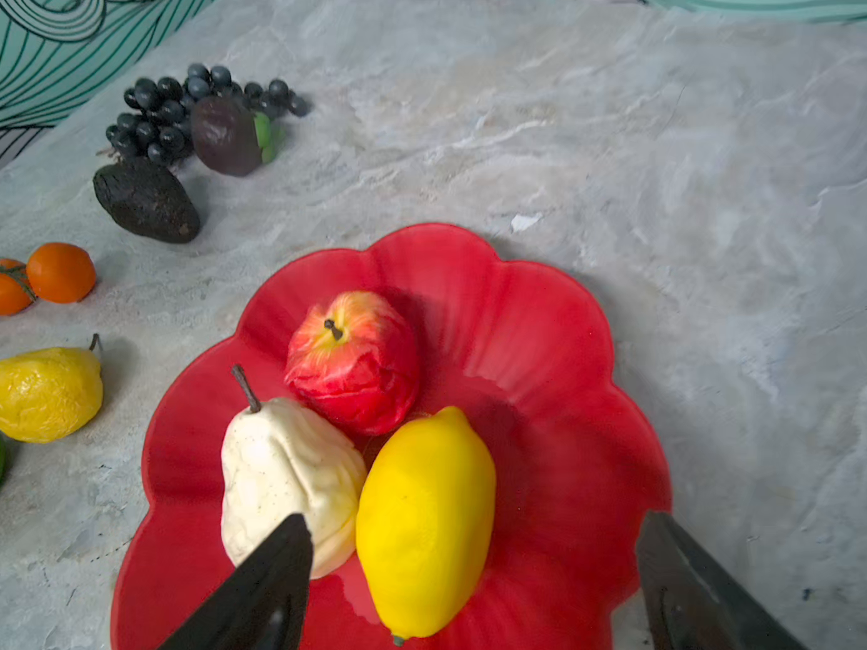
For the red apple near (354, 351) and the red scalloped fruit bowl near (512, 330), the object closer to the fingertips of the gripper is the red apple.
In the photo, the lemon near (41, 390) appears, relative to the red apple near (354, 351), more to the left.
